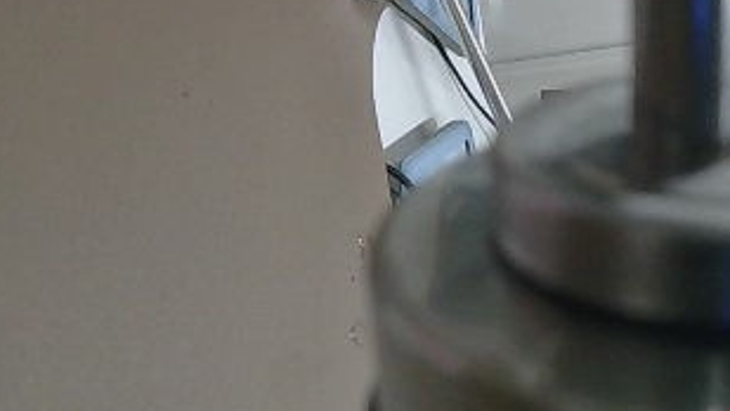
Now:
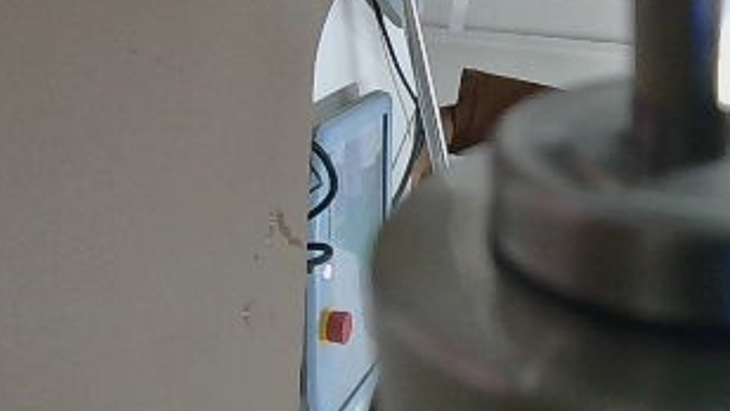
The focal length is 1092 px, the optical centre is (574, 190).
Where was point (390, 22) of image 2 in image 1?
[454, 54]
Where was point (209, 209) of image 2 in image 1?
[293, 237]
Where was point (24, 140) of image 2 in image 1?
[95, 187]
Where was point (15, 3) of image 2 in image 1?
[59, 61]
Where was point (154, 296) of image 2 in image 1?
[256, 324]
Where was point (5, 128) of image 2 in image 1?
[74, 178]
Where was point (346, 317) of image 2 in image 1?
hidden
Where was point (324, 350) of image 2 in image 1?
hidden
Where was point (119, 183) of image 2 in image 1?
[197, 220]
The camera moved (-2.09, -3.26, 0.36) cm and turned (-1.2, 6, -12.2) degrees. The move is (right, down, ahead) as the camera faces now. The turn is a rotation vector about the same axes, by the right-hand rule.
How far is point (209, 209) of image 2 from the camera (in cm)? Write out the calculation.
In image 1: (293, 237)
Lens distortion: small
Corrected for the turn = (293, 237) rotated by (1.2, -6, 12.2) degrees = (167, 141)
Disparity in y = 141 - 209 = -68 px
Pixels from centre = 141 - 190 = -49 px
Depth = (focal length · move down - pixels from centre · move ahead) / disparity = (1092 · (-3.26) - (-49) · 0.36) / (-68) = (-3559.92 - (-17.64)) / (-68) = -3542.28 / (-68) = 52.1 cm
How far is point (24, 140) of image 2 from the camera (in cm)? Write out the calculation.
In image 1: (95, 187)
Lens distortion: small
Corrected for the turn = (95, 187) rotated by (1.2, -6, 12.2) degrees = (-33, 44)
Disparity in y = 44 - 140 = -96 px
Pixels from centre = 44 - 190 = -146 px
Depth = (focal length · move down - pixels from centre · move ahead) / disparity = (1092 · (-3.26) - (-146) · 0.36) / (-96) = (-3559.92 - (-52.56)) / (-96) = -3507.36 / (-96) = 36.5 cm
